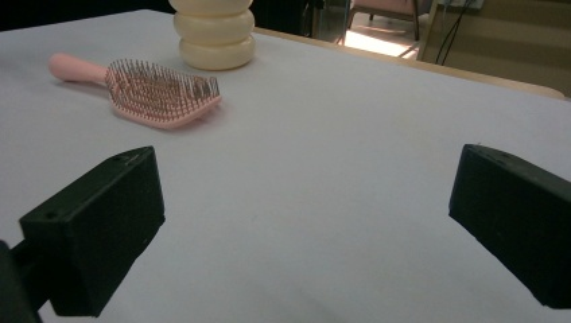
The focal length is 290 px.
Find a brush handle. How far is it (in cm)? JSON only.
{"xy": [70, 69], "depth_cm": 32.7}
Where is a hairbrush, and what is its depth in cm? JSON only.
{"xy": [160, 97], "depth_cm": 28.2}
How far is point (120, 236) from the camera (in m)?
0.070
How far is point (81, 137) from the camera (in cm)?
25.4
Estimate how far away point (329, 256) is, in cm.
16.1
